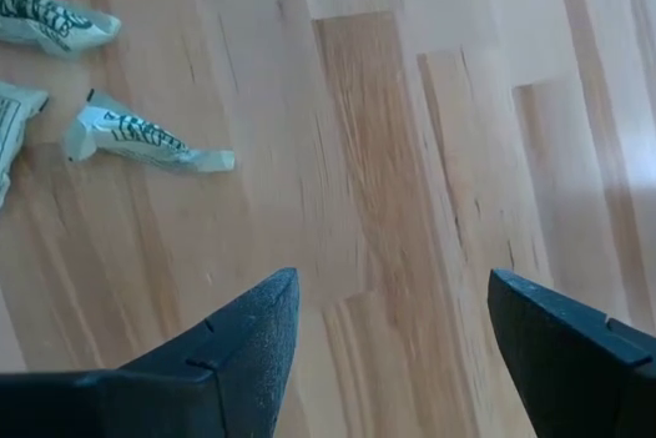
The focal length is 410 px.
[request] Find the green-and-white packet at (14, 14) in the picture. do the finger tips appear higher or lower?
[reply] In the picture, the finger tips appear lower than the green-and-white packet at (14, 14).
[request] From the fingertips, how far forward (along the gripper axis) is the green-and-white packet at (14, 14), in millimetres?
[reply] Around 48 millimetres forward.
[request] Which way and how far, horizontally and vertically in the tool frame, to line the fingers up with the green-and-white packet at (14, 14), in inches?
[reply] Shift 4.8 inches to the left and 2.8 inches up.
